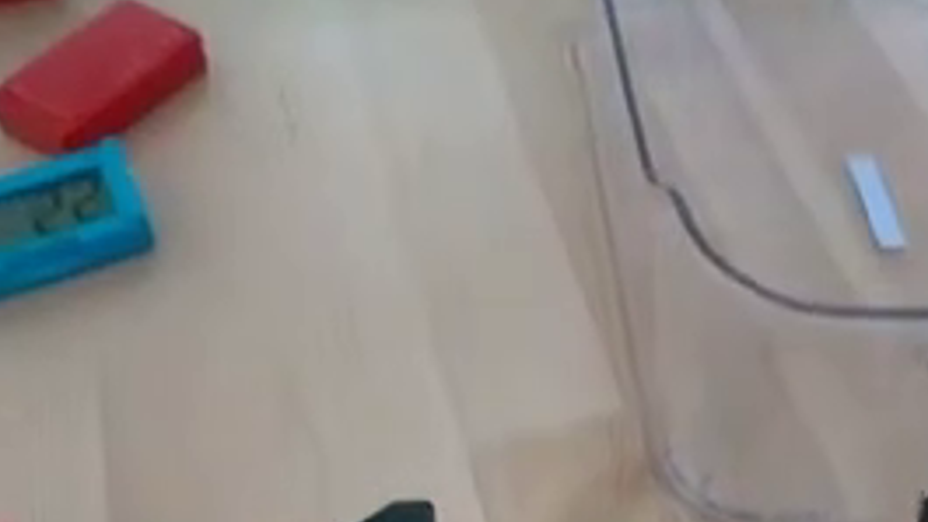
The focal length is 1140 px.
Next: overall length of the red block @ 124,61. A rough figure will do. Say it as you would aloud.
Seven centimetres

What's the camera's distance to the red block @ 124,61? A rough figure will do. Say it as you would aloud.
Thirty-seven centimetres

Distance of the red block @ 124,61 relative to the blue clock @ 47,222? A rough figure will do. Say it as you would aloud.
Seven centimetres

